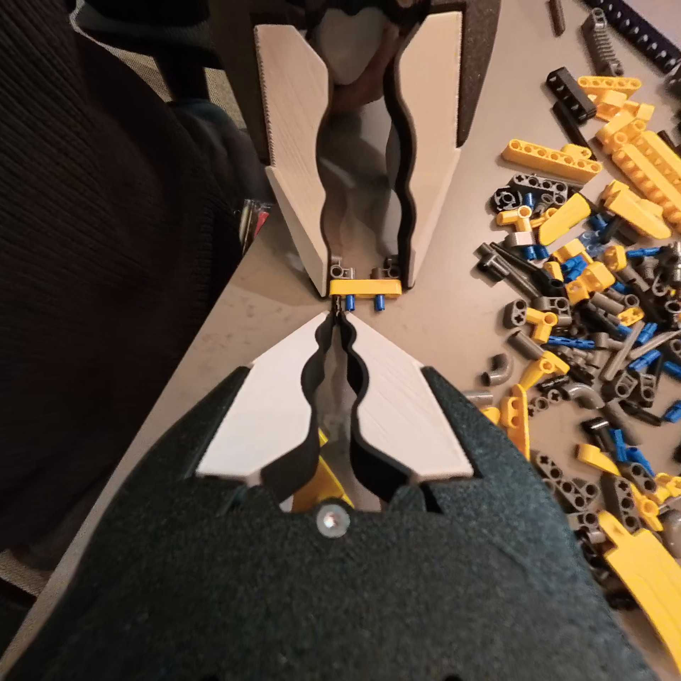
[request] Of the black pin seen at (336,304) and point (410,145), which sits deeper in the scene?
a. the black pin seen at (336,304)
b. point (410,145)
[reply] a. the black pin seen at (336,304)
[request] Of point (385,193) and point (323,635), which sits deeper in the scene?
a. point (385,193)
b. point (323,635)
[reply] a. point (385,193)
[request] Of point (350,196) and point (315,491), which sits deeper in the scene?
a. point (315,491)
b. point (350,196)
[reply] b. point (350,196)
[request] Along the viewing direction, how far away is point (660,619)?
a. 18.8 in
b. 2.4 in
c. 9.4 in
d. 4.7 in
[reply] d. 4.7 in
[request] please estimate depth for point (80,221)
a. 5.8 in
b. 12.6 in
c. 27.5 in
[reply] a. 5.8 in
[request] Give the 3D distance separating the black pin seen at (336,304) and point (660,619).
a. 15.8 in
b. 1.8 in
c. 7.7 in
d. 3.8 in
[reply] c. 7.7 in
